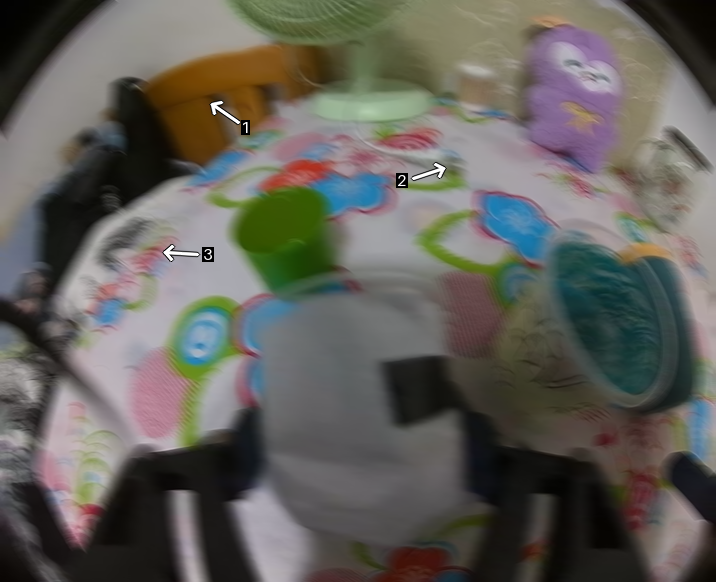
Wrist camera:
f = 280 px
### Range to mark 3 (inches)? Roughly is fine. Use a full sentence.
In this image, the depth of mark 3 is roughly 8 inches.

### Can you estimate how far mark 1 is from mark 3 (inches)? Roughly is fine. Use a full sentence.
The straight-line distance between mark 3 and mark 1 is 21 inches.

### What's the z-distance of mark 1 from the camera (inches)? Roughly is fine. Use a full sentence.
The z-distance from the camera to mark 1 is 17 inches.

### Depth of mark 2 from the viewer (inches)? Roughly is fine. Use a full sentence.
Mark 2 lies at roughly 8 inches from the camera.

